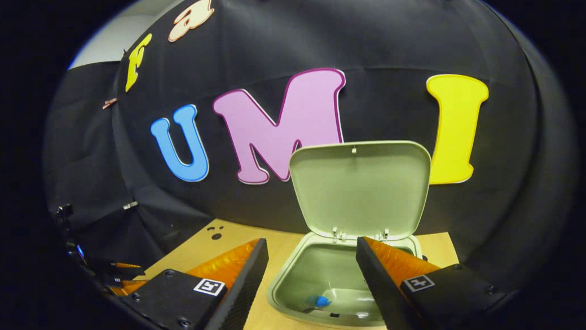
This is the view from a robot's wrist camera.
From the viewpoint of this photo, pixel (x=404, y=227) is 229 millimeters away.
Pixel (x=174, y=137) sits 556 millimeters from the camera.
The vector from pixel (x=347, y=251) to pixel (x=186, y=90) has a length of 651 millimeters.
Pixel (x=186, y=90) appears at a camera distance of 457 millimeters.
